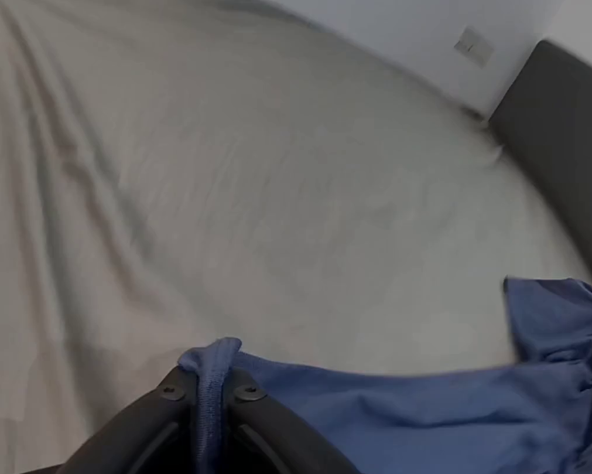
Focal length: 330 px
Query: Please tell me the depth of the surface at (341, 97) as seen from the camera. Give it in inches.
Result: 22.5
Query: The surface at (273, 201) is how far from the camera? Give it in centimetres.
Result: 28.6
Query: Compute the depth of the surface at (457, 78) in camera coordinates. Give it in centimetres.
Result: 123.1
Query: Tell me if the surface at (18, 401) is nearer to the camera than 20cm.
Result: Yes.
